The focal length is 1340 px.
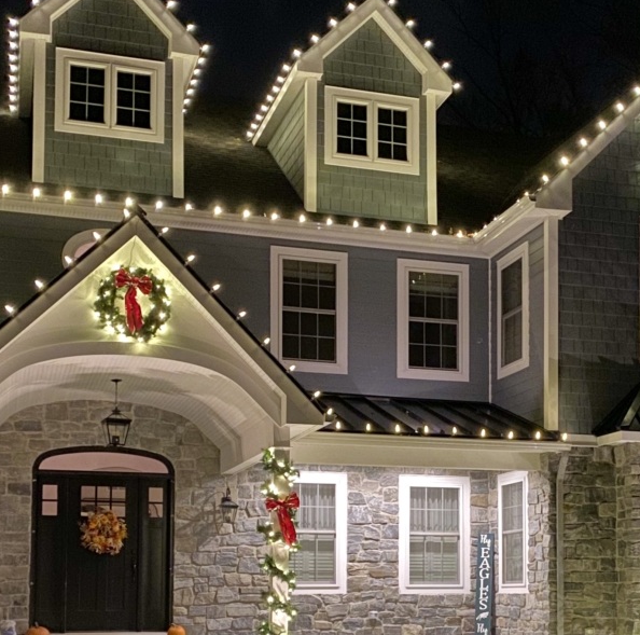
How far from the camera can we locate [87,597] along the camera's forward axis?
16303 millimetres

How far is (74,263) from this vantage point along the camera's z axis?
13.0m

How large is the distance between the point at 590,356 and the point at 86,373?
6.26 meters

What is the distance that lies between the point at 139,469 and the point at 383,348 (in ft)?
11.4

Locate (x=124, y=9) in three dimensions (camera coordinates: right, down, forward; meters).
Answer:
(-2.46, -3.89, 17.28)

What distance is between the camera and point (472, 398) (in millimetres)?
17793

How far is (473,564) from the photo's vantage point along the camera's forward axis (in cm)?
1744

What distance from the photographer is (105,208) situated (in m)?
16.2

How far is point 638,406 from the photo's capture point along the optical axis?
1616 centimetres

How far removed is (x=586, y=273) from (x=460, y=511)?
3.59m

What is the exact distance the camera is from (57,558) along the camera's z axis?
16284mm

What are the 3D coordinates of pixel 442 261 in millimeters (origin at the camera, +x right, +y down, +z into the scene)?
(1633, -748, 17833)

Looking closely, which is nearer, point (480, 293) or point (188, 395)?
point (188, 395)

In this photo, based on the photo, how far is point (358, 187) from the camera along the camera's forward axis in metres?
17.7

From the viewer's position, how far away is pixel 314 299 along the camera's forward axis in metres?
17.2

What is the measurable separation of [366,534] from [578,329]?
147 inches

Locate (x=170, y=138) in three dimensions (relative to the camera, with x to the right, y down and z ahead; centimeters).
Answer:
(-187, -225, 1709)

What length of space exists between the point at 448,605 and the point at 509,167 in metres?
6.70

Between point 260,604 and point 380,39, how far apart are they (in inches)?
301
